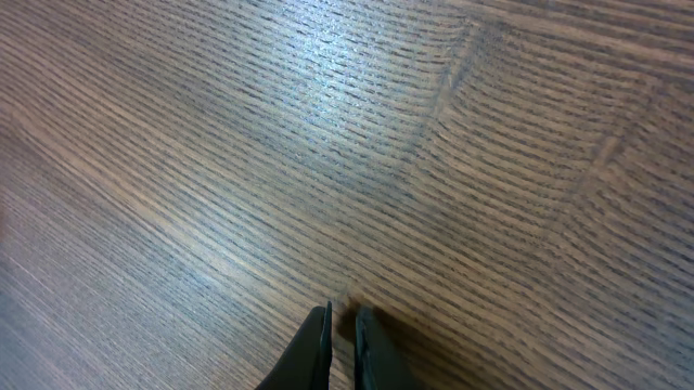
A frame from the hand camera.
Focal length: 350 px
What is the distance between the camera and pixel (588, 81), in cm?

7.3 cm.

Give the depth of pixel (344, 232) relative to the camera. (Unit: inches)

3.8 in.

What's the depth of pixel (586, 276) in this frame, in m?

0.076 m.

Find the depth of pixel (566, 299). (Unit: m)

0.078 m.

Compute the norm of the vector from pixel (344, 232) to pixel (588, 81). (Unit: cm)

6.6 cm.

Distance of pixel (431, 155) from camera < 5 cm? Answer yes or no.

No.

